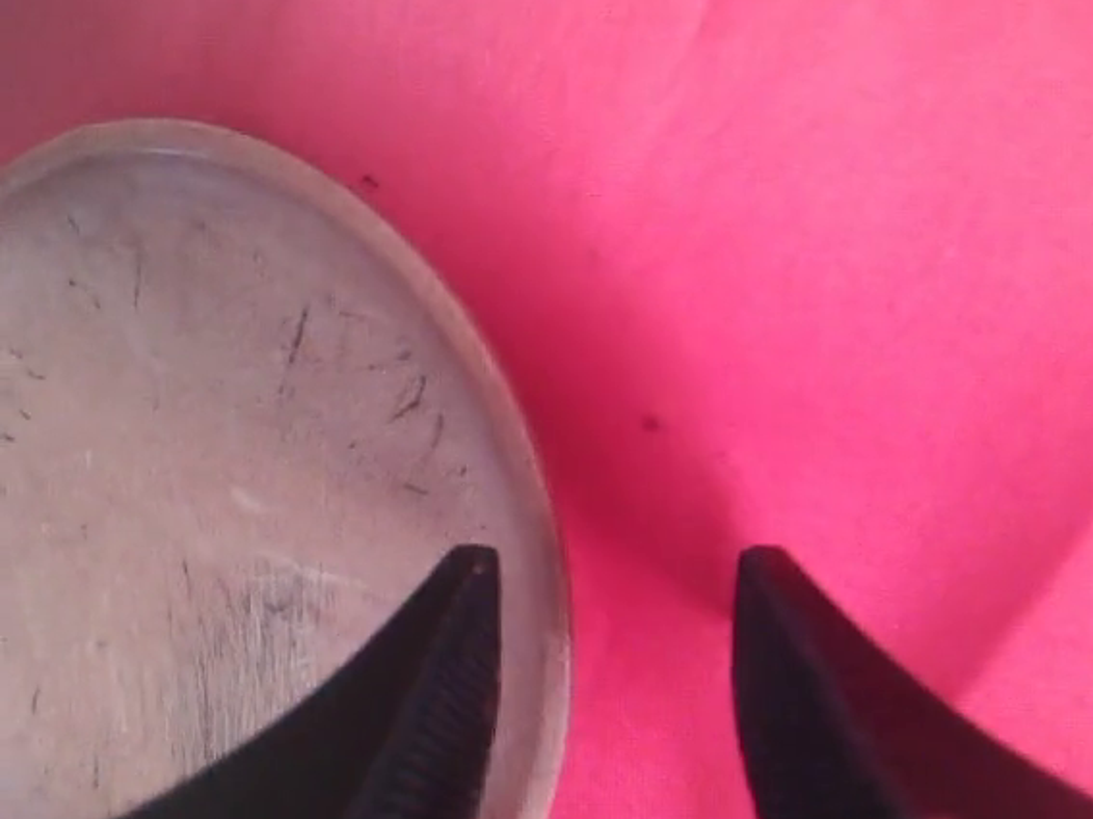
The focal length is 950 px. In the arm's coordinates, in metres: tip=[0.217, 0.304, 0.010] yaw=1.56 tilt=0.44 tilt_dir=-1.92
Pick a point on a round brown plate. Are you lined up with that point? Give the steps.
Round brown plate: at (214, 486)
Where the gripper would land: (672, 563)
Error right in the picture ≈ -0.079 m
Error up in the picture ≈ 0.000 m
Picture right, in the arm's axes = (cos(yaw), sin(yaw)) = (cos(1.56), sin(1.56)) = (0.011, 1.000)
Picture up, in the arm's axes = (-sin(yaw), cos(yaw)) = (-1.000, 0.011)
Move = error right × picture right + error up × picture up = -0.079 × (0.011, 1.000) + 0.000 × (-1.000, 0.011) = (-0.001, -0.079) m
Target = tip + move = (0.217, 0.304) + (-0.001, -0.079) = (0.216, 0.225) m
Distance to move = √((-0.001)² + (-0.079)²) = 0.079 m
Lined up (within 0.02 m)? 0.079 ≥ 0.02, so no
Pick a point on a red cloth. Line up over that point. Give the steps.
Red cloth: at (868, 216)
Where the gripper would land: (672, 563)
Error right in the picture ≈ 0.022 m
Error up in the picture ≈ 0.050 m
Picture right, in the arm's axes = (cos(yaw), sin(yaw)) = (cos(1.56), sin(1.56)) = (0.011, 1.000)
Picture up, in the arm's axes = (-sin(yaw), cos(yaw)) = (-1.000, 0.011)
Move = error right × picture right + error up × picture up = 0.022 × (0.011, 1.000) + 0.050 × (-1.000, 0.011) = (-0.050, 0.023) m
Target = tip + move = (0.217, 0.304) + (-0.050, 0.023) = (0.167, 0.327) m
Distance to move = √((-0.050)² + 0.023²) = 0.055 m
Lined up already (within 0.02 m)? 0.055 ≥ 0.02, so no
